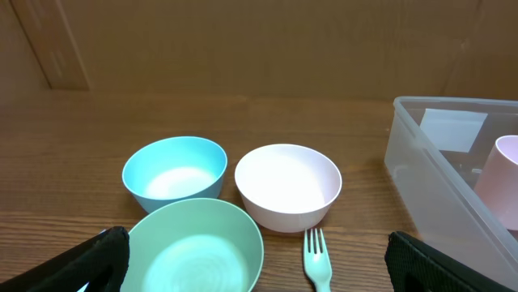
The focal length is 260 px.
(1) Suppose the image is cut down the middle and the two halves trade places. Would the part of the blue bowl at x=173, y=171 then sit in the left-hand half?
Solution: No.
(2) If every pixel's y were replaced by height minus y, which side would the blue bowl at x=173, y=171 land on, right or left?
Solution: Left.
